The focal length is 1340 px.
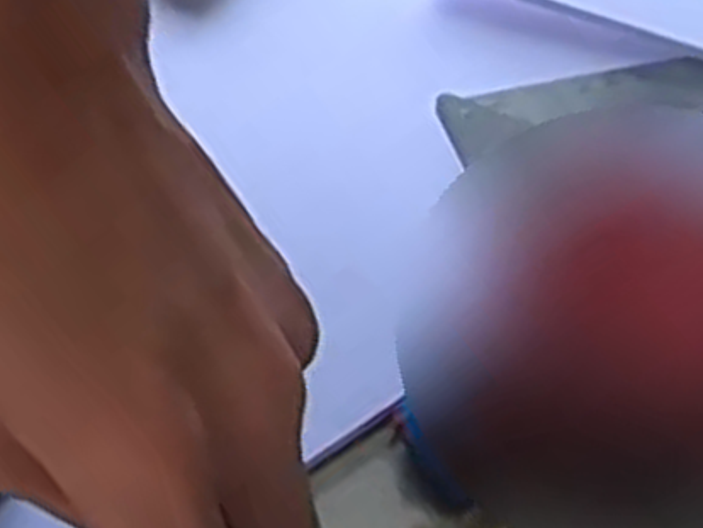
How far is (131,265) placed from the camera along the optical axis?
24.0 cm

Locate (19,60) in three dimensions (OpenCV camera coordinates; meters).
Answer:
(-0.062, -0.038, 0.246)

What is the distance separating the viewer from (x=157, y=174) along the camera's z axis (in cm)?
25.2

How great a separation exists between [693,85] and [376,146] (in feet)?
0.359

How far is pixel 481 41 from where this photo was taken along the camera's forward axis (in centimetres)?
46.0

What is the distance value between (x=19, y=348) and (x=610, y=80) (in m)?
0.272

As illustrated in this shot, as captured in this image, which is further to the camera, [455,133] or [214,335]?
[455,133]

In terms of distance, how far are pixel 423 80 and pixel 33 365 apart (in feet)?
0.785

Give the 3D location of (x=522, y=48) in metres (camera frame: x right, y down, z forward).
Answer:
(0.058, -0.074, 0.459)

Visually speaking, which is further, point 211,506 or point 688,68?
point 688,68

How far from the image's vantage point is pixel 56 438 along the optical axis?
0.765 ft

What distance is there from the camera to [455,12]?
467 mm

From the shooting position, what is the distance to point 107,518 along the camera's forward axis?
0.769ft

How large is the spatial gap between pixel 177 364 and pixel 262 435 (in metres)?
0.021

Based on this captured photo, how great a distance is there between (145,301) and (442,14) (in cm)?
25.6

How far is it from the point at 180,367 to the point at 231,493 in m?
0.024

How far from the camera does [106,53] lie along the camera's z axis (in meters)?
0.256

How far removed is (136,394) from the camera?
0.234 m

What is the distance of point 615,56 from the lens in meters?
0.457

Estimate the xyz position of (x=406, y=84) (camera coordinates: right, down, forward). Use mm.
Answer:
(18, -60, 444)

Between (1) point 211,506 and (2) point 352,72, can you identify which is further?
(2) point 352,72
